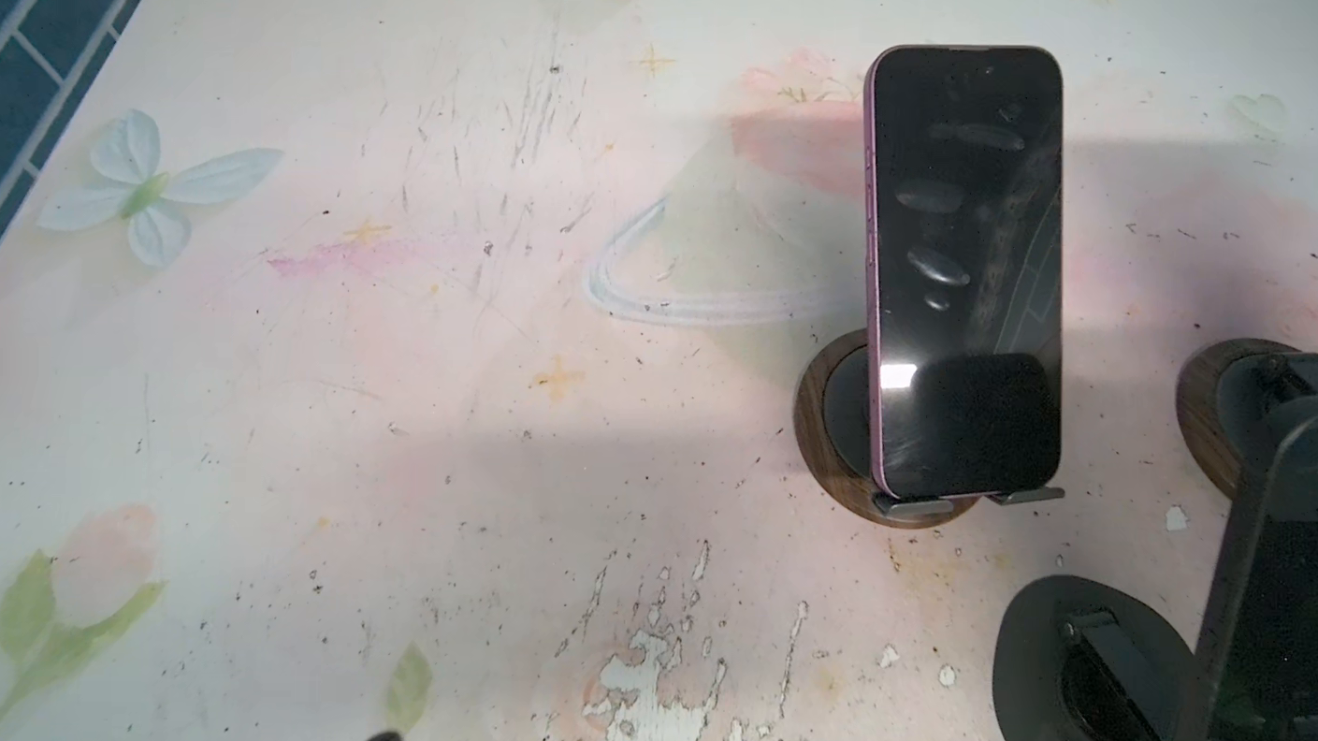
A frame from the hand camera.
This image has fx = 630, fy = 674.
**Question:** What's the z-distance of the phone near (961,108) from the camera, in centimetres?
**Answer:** 21.8

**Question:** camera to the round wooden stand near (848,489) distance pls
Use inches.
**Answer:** 10.9

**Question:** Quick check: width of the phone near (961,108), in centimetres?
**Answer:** 7.2

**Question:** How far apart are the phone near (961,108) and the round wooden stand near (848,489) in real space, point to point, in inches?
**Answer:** 5.8

